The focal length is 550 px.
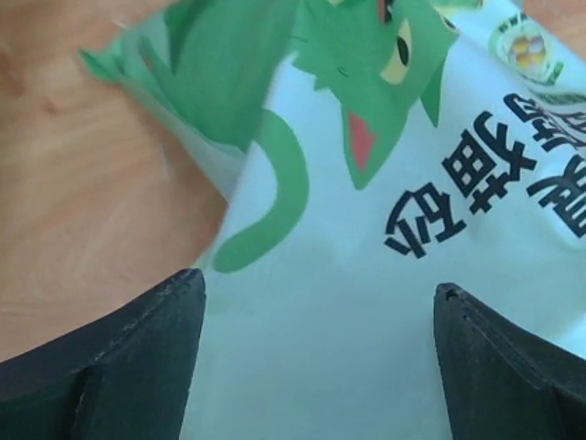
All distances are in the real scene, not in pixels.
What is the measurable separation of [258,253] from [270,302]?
0.060 ft

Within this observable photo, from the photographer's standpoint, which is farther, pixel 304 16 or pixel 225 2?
pixel 225 2

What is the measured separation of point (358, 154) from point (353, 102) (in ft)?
0.07

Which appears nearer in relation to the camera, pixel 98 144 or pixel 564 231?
pixel 564 231

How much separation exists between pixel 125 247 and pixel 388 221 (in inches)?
6.54

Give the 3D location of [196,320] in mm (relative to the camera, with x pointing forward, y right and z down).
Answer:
(145, -25, 26)

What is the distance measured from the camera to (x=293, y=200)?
0.20m

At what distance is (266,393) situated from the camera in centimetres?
18.7

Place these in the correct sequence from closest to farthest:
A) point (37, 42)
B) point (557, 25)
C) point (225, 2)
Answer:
point (225, 2) < point (37, 42) < point (557, 25)

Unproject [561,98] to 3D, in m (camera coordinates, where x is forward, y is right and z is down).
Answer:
(0.218, 0.110, -0.050)

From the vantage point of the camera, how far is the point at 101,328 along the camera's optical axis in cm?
10.3

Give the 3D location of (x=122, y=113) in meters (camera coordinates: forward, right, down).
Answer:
(0.308, -0.095, -0.059)

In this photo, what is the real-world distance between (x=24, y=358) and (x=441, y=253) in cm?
13.2

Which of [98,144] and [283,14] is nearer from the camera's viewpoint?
[283,14]

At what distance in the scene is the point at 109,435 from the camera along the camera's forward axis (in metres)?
0.09

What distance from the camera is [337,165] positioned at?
8.16 inches

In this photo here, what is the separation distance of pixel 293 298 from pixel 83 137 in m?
0.17

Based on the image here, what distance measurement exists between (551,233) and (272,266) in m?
0.09

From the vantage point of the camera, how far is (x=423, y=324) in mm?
176

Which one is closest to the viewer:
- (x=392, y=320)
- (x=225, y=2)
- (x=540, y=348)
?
(x=540, y=348)

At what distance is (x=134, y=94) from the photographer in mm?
300

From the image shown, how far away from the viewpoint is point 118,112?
30.8 centimetres

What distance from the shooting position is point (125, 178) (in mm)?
306
